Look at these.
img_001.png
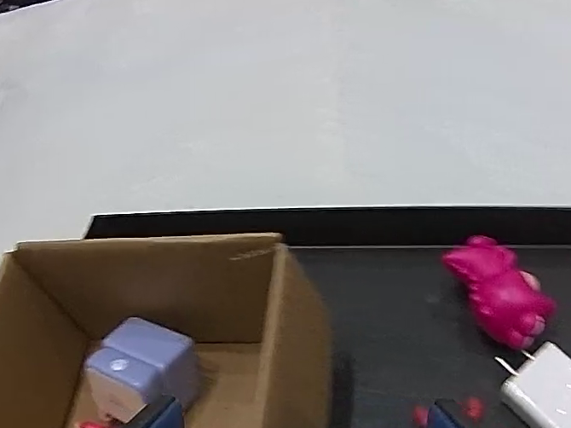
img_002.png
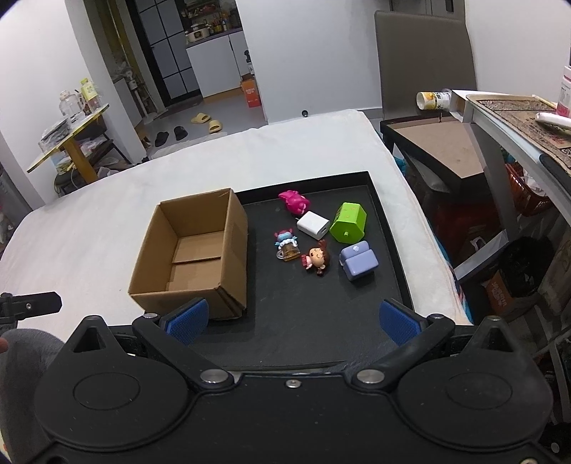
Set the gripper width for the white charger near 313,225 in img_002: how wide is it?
About 53 millimetres
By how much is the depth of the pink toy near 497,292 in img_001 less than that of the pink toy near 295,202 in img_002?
171 millimetres
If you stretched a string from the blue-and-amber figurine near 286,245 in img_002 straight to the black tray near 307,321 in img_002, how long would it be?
About 133 millimetres
